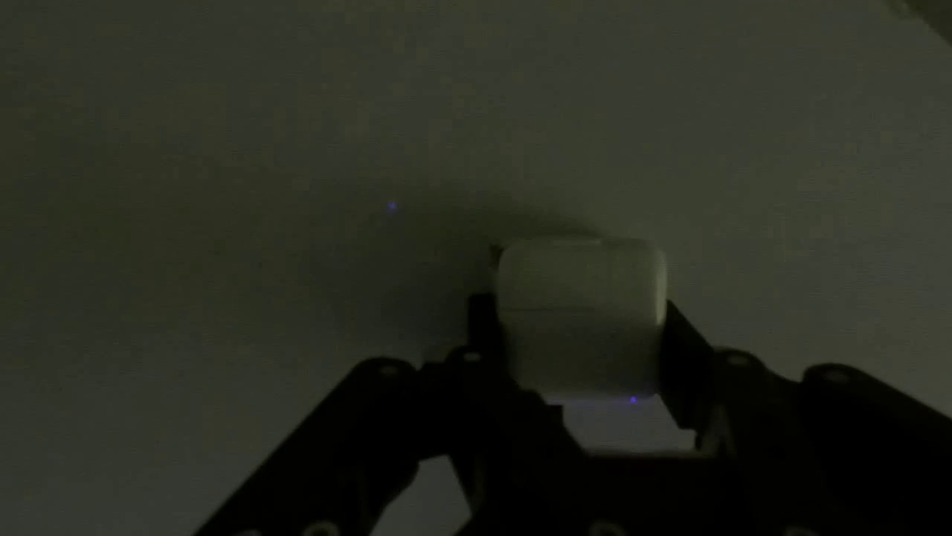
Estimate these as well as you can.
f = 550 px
* **width of the white plug:** 4.4 centimeters
* **the white plug depth estimate:** 14.7 centimeters
